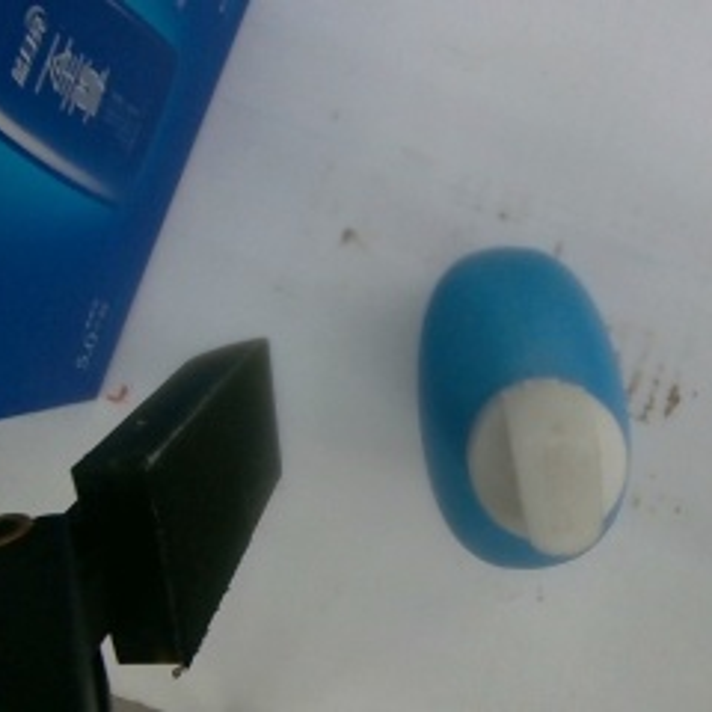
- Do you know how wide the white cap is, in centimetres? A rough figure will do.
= 3
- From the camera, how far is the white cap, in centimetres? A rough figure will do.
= 13
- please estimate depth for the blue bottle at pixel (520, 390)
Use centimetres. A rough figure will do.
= 14
